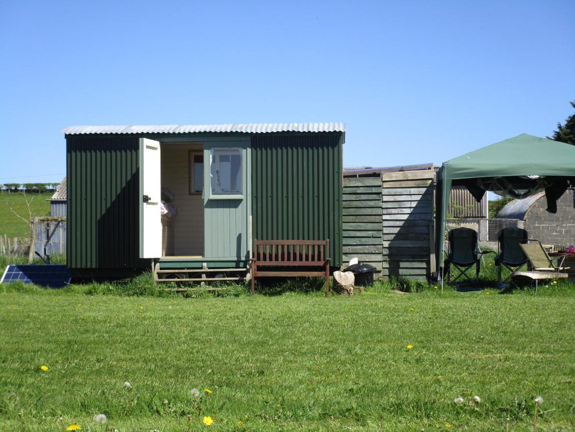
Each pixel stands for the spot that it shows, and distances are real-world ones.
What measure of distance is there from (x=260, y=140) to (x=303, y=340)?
20.6 feet

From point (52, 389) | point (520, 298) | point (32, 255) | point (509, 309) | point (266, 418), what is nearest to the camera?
point (266, 418)

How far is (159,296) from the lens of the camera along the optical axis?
1016 cm

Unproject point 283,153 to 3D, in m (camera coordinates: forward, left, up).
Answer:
(11.12, 0.07, 1.13)

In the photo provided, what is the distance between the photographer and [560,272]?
10.3 metres

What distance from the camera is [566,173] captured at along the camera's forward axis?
1021cm

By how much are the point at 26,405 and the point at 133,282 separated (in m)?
7.33

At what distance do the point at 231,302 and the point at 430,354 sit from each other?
15.0 ft

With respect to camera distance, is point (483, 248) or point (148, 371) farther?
point (483, 248)

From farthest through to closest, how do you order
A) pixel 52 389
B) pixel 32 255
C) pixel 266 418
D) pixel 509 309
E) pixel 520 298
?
pixel 32 255
pixel 520 298
pixel 509 309
pixel 52 389
pixel 266 418

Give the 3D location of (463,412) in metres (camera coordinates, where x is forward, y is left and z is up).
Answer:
(3.14, -0.90, -1.01)

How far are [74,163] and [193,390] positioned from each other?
916 centimetres

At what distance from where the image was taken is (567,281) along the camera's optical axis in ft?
32.9

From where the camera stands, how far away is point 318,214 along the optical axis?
36.2ft

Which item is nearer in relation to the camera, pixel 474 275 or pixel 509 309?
pixel 509 309

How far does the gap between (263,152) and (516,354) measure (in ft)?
23.4

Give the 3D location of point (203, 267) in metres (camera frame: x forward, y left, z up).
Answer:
(11.05, 1.51, -0.92)

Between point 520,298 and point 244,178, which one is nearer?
point 520,298

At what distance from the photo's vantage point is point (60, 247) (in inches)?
843

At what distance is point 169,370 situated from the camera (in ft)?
13.9

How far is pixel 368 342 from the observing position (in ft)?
17.4

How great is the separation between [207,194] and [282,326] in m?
5.30

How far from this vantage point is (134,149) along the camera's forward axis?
11.3 metres
